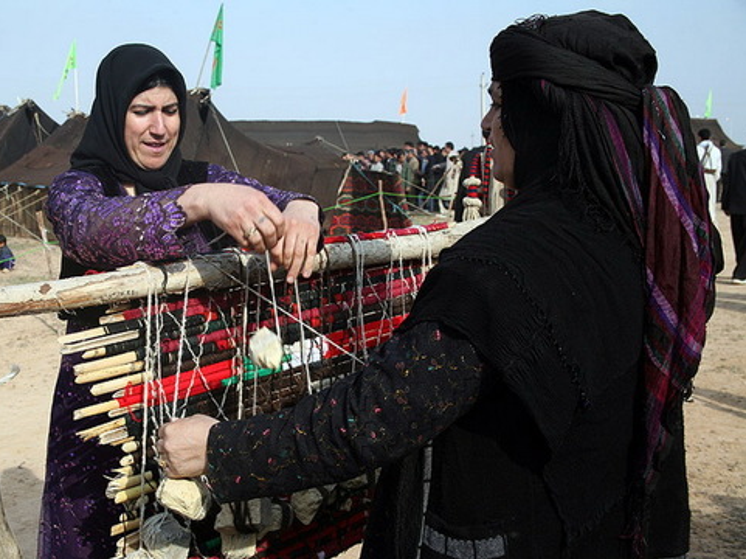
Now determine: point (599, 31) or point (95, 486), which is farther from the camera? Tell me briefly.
Point (95, 486), by depth.

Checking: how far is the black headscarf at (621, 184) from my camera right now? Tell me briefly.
Roughly 1.70 m.

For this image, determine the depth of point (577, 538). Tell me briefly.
Depth: 1.78 m.

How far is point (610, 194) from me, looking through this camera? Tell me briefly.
Its depth is about 1.71 m.

